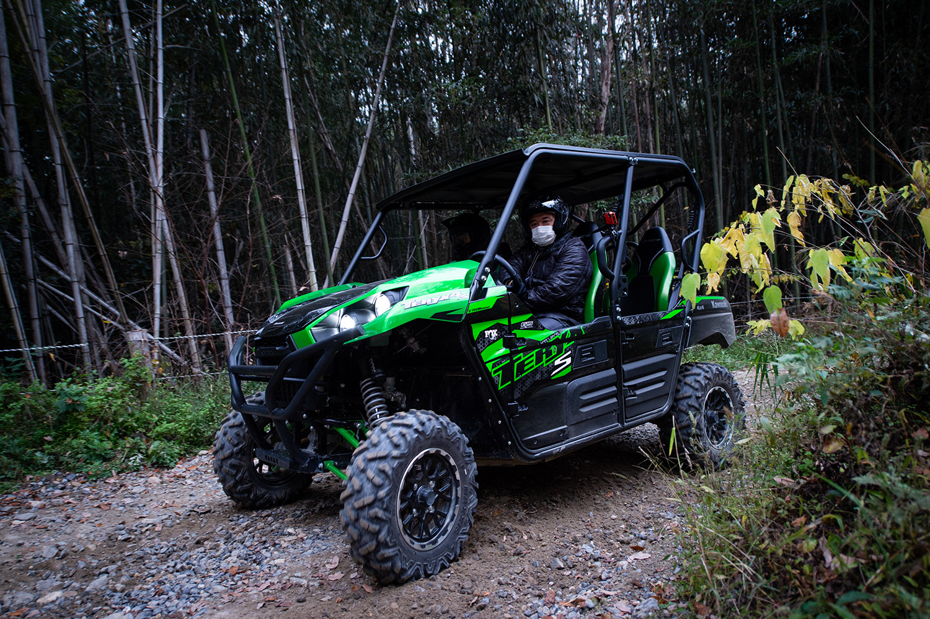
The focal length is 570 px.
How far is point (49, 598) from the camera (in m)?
2.354
